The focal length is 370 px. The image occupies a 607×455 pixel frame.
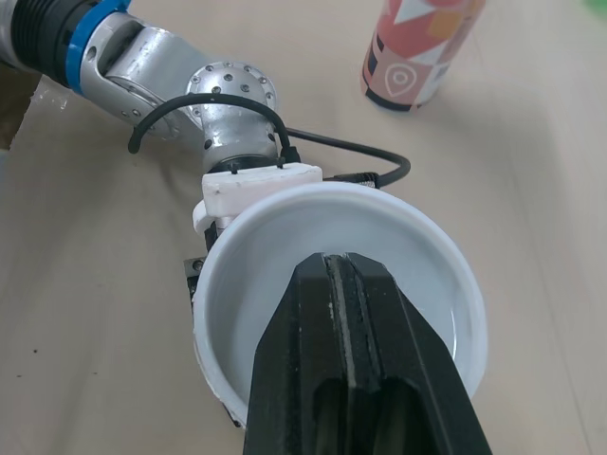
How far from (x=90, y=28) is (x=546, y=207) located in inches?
13.17

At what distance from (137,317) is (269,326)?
0.587 ft

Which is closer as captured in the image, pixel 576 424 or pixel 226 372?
pixel 226 372

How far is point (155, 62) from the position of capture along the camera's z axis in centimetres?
21.7

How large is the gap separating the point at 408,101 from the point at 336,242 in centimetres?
25.3

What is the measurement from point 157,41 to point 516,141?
28.7 cm

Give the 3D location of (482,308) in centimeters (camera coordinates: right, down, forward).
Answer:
(4.2, 1.9, 8.9)

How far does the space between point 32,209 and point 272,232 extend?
0.744ft

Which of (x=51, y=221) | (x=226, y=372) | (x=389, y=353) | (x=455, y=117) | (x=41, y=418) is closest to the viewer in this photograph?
(x=389, y=353)

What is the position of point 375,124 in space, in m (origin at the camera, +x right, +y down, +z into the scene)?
(0.058, -0.086, 0.305)

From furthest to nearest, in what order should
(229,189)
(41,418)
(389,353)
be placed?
(41,418) > (229,189) > (389,353)

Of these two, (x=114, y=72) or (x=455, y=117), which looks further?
(x=455, y=117)

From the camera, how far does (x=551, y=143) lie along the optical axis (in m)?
0.322

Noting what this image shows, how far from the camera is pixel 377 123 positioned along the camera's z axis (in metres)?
0.306

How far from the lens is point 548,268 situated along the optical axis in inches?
10.56

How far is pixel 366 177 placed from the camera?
165 mm

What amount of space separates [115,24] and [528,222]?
1.012 ft

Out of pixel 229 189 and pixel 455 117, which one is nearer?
pixel 229 189

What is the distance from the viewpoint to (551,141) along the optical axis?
32.3 centimetres

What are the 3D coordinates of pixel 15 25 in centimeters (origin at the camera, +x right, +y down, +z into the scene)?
(-15.8, -11.2, 20.4)

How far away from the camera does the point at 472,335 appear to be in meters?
0.086

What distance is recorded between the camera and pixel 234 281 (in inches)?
3.53

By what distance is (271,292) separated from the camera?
9.6cm
